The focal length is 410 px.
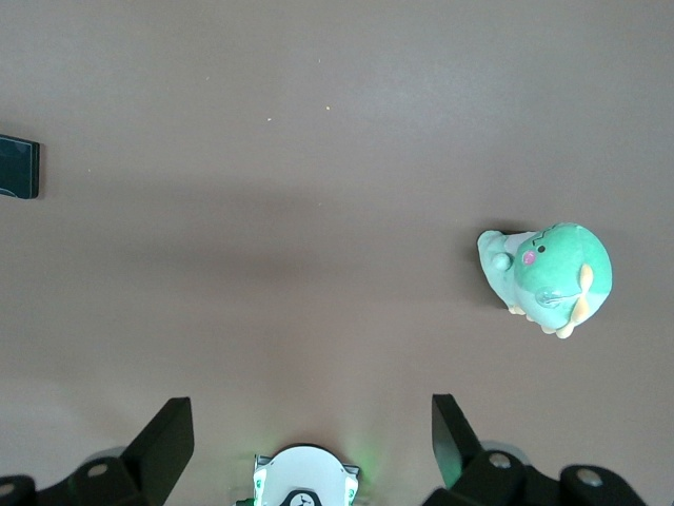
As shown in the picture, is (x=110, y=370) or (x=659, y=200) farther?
(x=110, y=370)

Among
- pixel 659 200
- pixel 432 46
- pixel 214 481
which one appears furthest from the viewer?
pixel 214 481

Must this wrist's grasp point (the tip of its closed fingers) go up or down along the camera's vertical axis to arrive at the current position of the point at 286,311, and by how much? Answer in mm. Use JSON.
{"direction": "down", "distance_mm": 31}

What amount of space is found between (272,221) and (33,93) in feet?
1.226

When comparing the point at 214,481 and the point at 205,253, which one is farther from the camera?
the point at 214,481

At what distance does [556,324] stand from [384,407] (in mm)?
340

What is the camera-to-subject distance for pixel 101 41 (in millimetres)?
544

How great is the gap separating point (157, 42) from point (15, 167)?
0.273 m

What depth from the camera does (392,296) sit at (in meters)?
0.640

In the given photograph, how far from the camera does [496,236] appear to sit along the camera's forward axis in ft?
1.896

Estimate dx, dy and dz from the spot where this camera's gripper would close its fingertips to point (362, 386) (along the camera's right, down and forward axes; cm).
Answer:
(5.0, 16.2, 52.3)

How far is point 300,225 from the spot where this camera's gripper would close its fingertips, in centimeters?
46.1

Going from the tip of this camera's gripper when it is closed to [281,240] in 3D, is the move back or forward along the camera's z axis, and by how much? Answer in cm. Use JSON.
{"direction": "forward", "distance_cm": 45.4}

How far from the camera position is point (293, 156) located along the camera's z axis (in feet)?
1.911

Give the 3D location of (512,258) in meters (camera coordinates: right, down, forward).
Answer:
(0.224, 0.005, 0.525)

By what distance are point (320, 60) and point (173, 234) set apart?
332mm

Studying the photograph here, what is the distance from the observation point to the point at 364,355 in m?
0.670

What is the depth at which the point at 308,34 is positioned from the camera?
53.7cm

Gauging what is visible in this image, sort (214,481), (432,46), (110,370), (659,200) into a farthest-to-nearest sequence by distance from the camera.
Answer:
(214,481), (110,370), (659,200), (432,46)

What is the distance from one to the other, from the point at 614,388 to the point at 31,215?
0.976m

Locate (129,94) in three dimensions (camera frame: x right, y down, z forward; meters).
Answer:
(-0.292, -0.223, 0.562)

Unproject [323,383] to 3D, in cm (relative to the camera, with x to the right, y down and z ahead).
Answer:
(-2.6, 21.7, 68.7)

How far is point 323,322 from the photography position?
25.74 inches

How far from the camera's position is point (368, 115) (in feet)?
1.855

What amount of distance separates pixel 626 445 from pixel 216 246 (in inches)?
30.74

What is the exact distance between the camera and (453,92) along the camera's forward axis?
554 mm

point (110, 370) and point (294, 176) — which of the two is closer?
point (294, 176)
